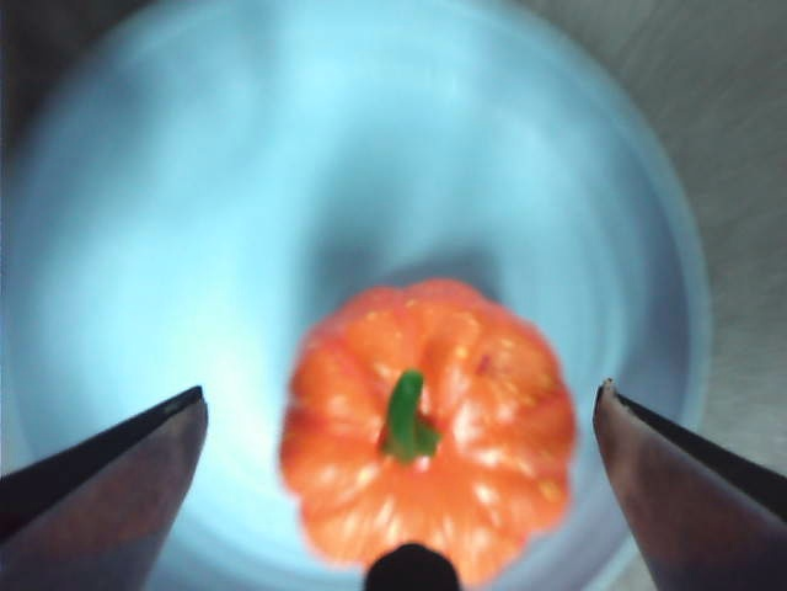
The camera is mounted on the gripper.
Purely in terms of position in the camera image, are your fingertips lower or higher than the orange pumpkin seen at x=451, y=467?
higher
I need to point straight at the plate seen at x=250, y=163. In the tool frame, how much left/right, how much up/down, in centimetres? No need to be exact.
5 cm left, 5 cm up
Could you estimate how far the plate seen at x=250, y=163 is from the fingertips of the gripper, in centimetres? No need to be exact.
9 cm
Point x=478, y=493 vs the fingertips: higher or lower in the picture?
lower
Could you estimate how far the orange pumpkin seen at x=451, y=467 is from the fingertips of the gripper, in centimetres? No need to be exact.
2 cm
